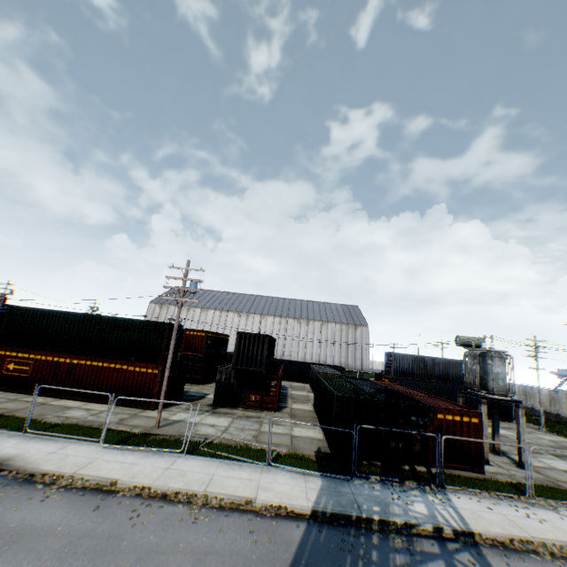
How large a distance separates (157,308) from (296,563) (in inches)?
2400

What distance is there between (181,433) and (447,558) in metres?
12.7

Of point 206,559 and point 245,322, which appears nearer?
point 206,559

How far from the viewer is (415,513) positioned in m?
10.1

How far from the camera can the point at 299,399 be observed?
2992 cm

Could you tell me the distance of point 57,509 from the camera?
8.45 m

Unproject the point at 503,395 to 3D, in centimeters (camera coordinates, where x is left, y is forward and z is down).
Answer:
(-1307, 1683, 665)

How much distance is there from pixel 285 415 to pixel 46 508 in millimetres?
15837

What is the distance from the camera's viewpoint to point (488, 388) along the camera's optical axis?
17453mm

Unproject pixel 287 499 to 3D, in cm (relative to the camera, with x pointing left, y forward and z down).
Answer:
(-14, 1010, 769)

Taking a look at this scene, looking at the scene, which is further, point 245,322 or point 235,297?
point 235,297

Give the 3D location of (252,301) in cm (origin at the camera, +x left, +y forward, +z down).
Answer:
(738, 6844, 438)

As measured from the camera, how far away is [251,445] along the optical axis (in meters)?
15.0

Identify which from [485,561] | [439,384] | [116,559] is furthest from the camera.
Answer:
[439,384]

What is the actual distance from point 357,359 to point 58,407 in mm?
49553

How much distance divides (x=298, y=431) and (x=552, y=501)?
40.3ft

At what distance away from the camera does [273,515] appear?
30.8ft

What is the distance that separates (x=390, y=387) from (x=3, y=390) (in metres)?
28.6

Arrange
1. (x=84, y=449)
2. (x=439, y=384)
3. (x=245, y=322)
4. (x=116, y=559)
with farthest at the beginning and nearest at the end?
(x=245, y=322)
(x=439, y=384)
(x=84, y=449)
(x=116, y=559)

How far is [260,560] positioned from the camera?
7383mm

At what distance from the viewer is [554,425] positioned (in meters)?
30.9

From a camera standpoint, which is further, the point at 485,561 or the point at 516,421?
the point at 516,421

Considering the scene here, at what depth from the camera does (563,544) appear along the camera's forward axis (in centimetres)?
934
